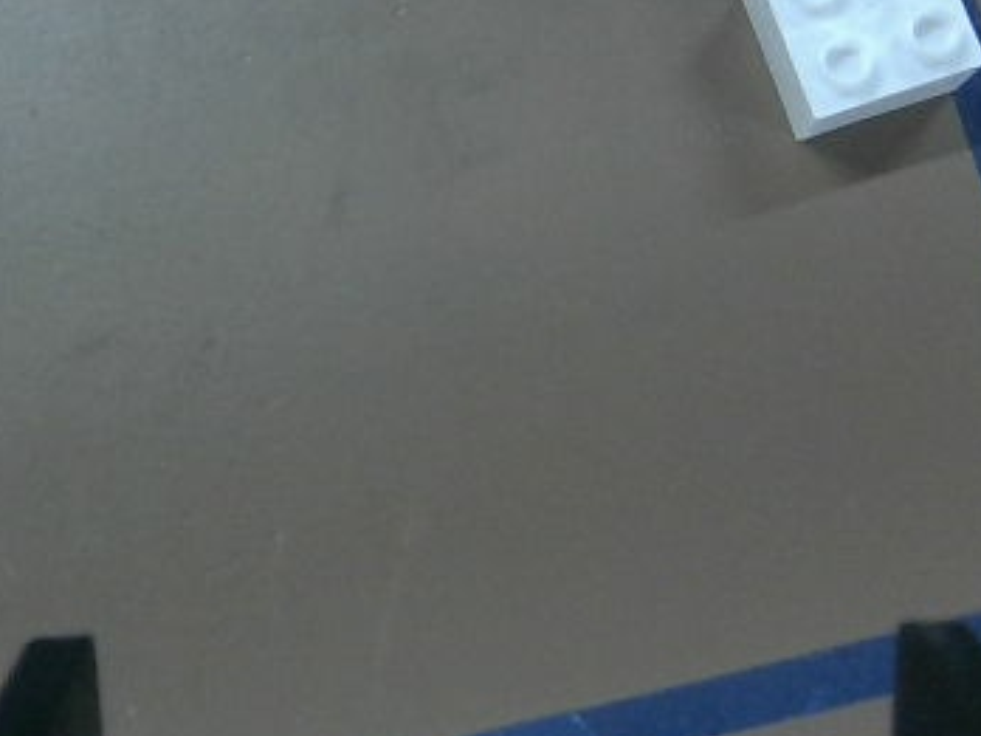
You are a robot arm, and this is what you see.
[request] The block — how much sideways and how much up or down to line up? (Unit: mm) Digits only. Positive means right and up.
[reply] (71, 82)
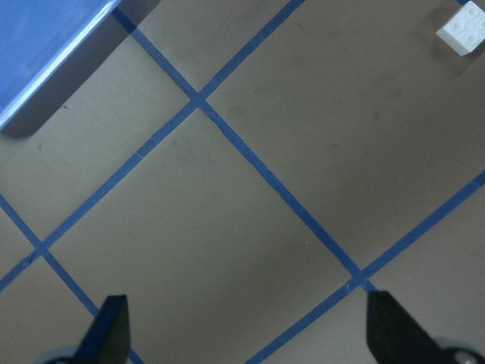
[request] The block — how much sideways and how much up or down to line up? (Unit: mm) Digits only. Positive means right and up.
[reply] (199, 151)
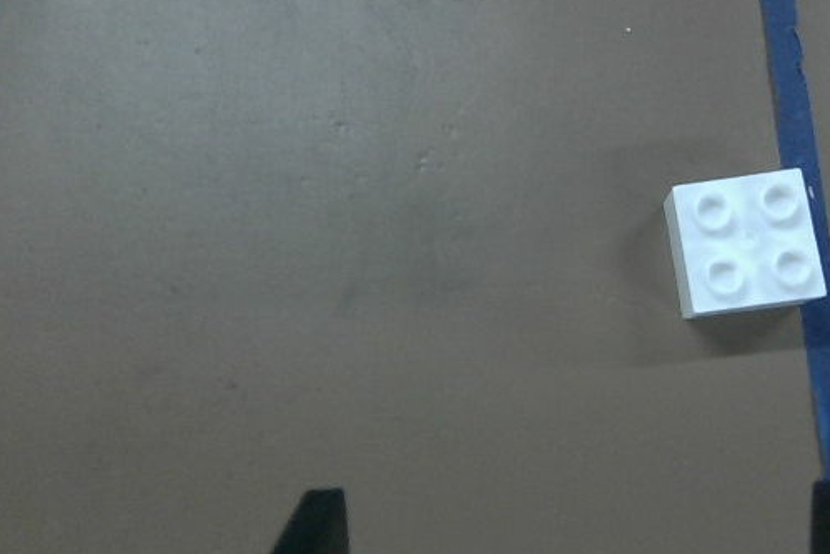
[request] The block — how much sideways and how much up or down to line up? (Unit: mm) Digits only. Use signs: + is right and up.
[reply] (42, 54)
